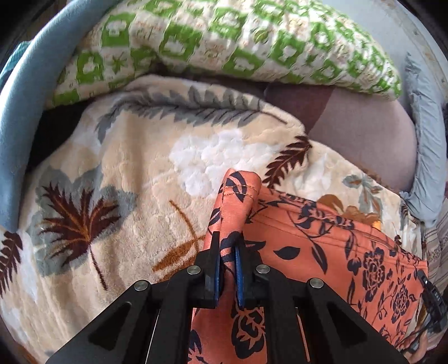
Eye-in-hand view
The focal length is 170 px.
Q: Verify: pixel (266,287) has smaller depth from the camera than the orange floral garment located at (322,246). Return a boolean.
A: True
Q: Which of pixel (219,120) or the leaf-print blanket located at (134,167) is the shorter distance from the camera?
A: leaf-print blanket located at (134,167)
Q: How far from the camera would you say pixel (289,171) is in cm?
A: 23.2
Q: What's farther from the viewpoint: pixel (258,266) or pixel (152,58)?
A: pixel (152,58)
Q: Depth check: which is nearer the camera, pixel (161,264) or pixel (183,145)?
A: pixel (161,264)
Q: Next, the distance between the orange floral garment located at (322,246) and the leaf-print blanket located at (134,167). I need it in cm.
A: 22.0
